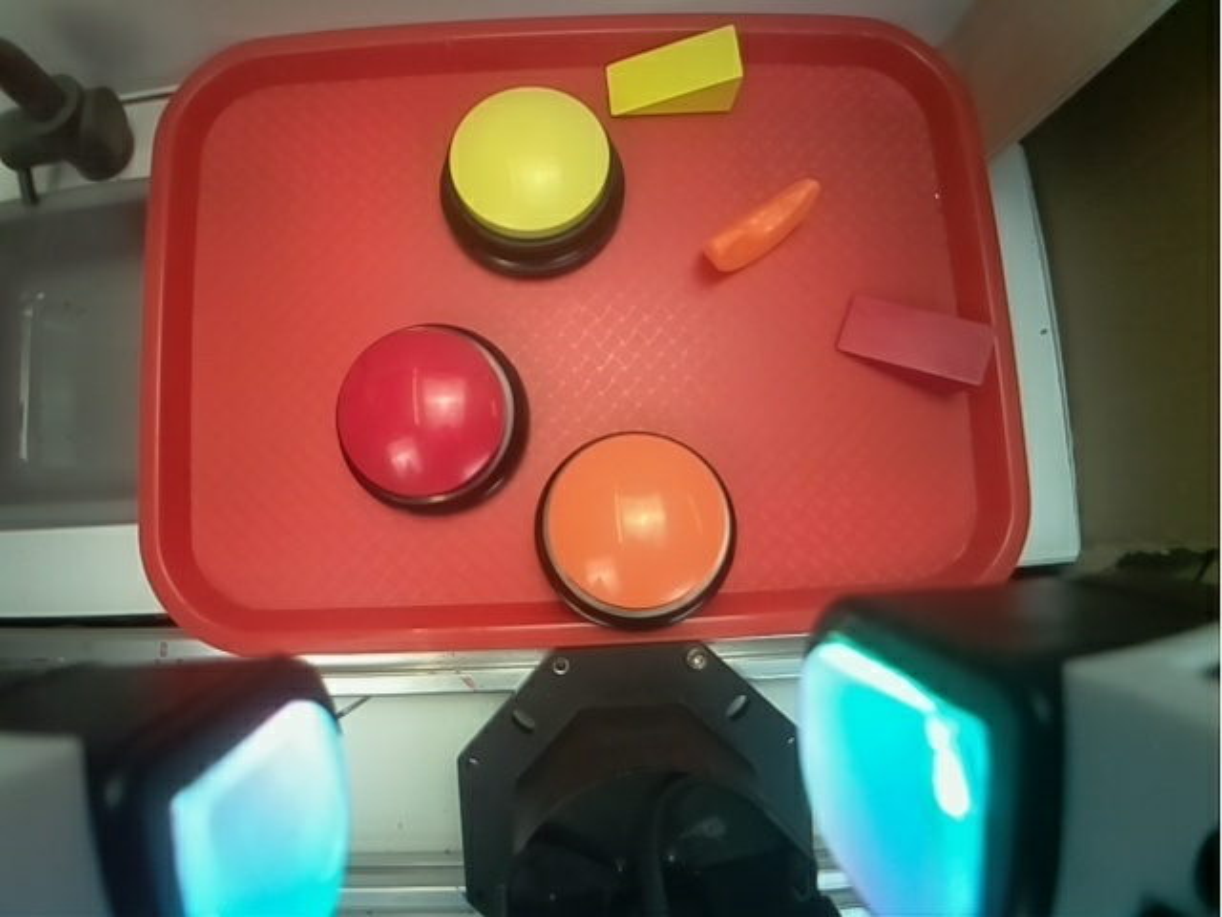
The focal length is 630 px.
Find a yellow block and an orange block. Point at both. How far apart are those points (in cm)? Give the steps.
Yellow block: pixel (678, 75), depth: about 29.6 cm
Orange block: pixel (764, 226), depth: about 28.6 cm
Offset in the image plane: about 8.7 cm
Depth offset = 29.6 - 28.6 = 1.0 cm
Distance = sqrt(offset in the image plane^2 + depth offset^2) = sqrt(8.7^2 + 1.0^2) = 8.8 cm
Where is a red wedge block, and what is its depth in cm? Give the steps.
Position in the image: (919, 341)
Edge pixels: (845, 321), (989, 360)
Apparent size = sqrt((989 - 845)^2 + (360 - 321)^2) = 149 px
Physical size: about 6.6 cm
Depth = focal length * physical size / apparent size = 630 * 6.6 / 149 = 27.9 cm
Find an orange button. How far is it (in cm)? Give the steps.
Position in the image: (632, 524)
Edge pixels: (538, 520), (734, 535)
Apparent size = sqrt((734 - 538)^2 + (535 - 520)^2) = 197 px
Physical size: about 7.9 cm
Depth = focal length * physical size / apparent size = 630 * 7.9 / 197 = 25.3 cm
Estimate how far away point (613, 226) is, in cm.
30.1
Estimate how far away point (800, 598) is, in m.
0.285
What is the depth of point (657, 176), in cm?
30.8
